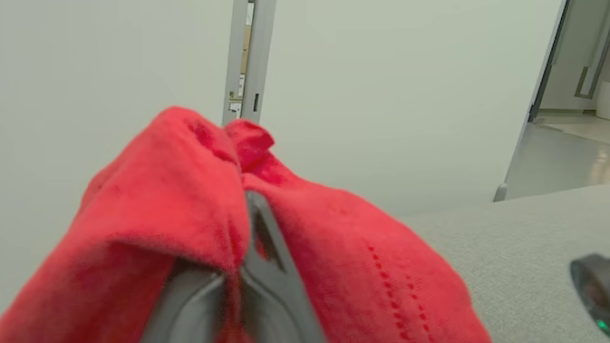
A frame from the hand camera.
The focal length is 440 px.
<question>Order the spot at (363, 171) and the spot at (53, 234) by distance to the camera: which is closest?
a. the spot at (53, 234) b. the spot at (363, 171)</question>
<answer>a</answer>
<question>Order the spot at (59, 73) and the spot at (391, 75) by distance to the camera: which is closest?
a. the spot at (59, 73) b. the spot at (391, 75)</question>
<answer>a</answer>
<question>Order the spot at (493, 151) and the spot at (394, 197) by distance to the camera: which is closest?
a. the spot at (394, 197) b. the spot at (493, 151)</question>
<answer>a</answer>
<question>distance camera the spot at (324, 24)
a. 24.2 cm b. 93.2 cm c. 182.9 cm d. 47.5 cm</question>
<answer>b</answer>
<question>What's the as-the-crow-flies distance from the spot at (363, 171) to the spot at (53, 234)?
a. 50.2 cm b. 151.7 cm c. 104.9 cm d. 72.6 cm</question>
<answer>d</answer>
